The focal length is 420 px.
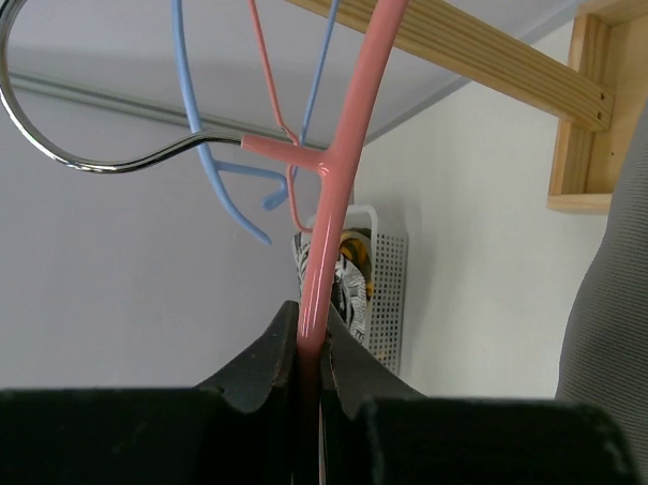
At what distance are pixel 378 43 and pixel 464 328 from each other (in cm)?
60.6

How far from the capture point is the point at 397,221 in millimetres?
815

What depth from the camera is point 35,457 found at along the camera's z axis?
0.098ft

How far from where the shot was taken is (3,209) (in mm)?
703

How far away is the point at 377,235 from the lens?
28.06 inches

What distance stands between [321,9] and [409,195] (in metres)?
0.516

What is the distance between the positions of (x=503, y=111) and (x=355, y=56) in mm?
247

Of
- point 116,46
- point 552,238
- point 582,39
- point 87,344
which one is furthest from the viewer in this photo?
point 87,344

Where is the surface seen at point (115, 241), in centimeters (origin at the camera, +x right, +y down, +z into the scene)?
(-39.3, -0.2, 78.1)

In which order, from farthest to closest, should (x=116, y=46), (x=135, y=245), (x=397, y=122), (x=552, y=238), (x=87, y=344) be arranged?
1. (x=397, y=122)
2. (x=135, y=245)
3. (x=87, y=344)
4. (x=116, y=46)
5. (x=552, y=238)

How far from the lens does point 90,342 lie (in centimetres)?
73.8

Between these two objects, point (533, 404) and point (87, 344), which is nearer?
point (533, 404)

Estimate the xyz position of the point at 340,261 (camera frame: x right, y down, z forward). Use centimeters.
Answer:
(2.4, 2.9, 63.0)

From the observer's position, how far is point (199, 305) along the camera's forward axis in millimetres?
842

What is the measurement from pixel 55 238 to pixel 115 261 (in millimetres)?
106

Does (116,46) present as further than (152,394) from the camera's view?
Yes

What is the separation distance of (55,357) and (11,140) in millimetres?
385

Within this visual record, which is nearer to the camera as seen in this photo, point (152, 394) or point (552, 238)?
point (152, 394)

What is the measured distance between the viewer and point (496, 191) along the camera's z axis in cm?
61.8

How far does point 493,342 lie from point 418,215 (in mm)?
267

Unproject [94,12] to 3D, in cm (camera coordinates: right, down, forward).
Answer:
(-32.3, -32.5, 58.7)

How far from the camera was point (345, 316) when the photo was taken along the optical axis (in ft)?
2.294

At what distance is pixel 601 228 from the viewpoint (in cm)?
48.0
